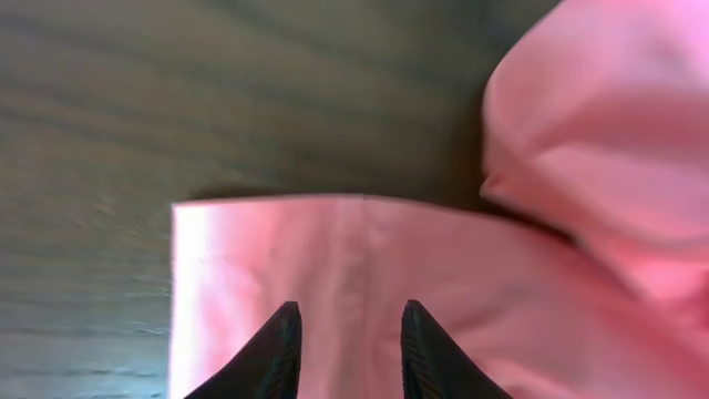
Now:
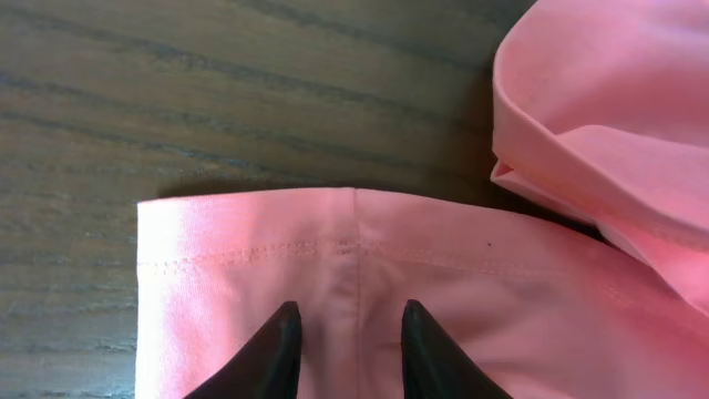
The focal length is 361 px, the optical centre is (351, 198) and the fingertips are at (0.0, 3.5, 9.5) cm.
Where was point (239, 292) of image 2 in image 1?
[261, 285]
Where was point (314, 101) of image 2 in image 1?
[326, 118]
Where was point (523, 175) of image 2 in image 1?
[512, 190]
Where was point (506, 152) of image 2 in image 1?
[497, 170]
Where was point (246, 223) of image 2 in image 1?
[267, 226]
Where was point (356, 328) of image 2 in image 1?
[362, 321]
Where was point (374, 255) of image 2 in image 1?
[380, 257]
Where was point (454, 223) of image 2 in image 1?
[451, 229]
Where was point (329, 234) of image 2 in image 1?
[340, 237]
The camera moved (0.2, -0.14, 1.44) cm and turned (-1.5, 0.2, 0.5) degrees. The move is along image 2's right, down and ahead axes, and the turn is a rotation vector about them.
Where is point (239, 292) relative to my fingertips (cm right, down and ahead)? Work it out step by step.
Same point in image 1: (261, 285)
Lens distortion: small
Corrected for the turn = (261, 285) rotated by (1.5, -0.2, -0.5) degrees = (261, 276)
Parallax in x = 261 − 239 = 22 px
Pixels from centre = 261 − 351 = -90 px
Depth = (focal length × move right − pixels from centre × move ahead) ÷ parallax = (361 × 0.2 − (-90) × 1.44) ÷ 22 = (72.2 − (-129.6)) ÷ 22 = 201.8 ÷ 22 = 9.2 cm
Right of the camera = (x − centre x) × depth ÷ focal length = (239 − 351) × 9.2 ÷ 361 = -2.9 cm
Down from the camera = (y − centre y) × depth ÷ focal length = (292 − 198) × 9.2 ÷ 361 = 2.4 cm
From the fingertips = (right, down, depth) − fingertips = (-2.9, 2.4, 9.2) − (0.0, 3.5, 9.5) = (-2.9, -1.1, -0.3) cm
Between the fingers? maybe
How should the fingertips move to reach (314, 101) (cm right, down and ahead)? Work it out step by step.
Same point in image 1: (326, 118)
Lens distortion: small
Corrected for the turn = (326, 118) rotated by (1.5, -0.2, -0.5) degrees = (324, 108)
Parallax in x = 324 − 314 = 10 px
Pixels from centre = 324 − 351 = -27 px
Depth = (focal length × move right − pixels from centre × move ahead) ÷ parallax = (361 × 0.2 − (-27) × 1.44) ÷ 10 = (72.2 − (-38.88)) ÷ 10 = 111.08 ÷ 10 = 11.1 cm
Right of the camera = (x − centre x) × depth ÷ focal length = (314 − 351) × 11.1 ÷ 361 = -1.1 cm
Down from the camera = (y − centre y) × depth ÷ focal length = (101 − 198) × 11.1 ÷ 361 = -3.0 cm
From the fingertips = (right, down, depth) − fingertips = (-1.1, -3.0, 11.1) − (0.0, 3.5, 9.5) = (-1.1, -6.5, 1.6) cm
Between the fingers? no
